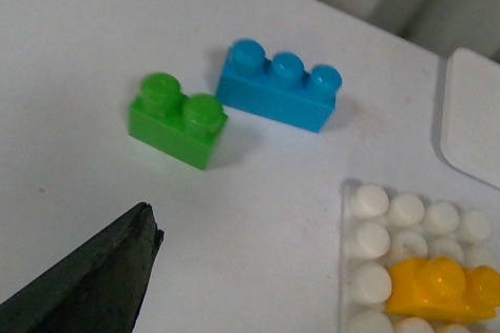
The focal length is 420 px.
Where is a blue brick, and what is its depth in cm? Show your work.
Position in the image: (275, 89)
Opposite edges: (224, 68), (335, 101)
Size in the image = √((335 − 224)² + (101 − 68)²) = 116 px
Real size ≈ 9.1 cm
Distance = focal length × real size ÷ size in the image = 420 × 9.1 ÷ 116 = 32.9 cm
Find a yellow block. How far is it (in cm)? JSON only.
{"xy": [439, 290], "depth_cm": 25.8}
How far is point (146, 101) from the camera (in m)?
0.271
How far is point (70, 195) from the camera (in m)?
0.282
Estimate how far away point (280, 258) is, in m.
0.301
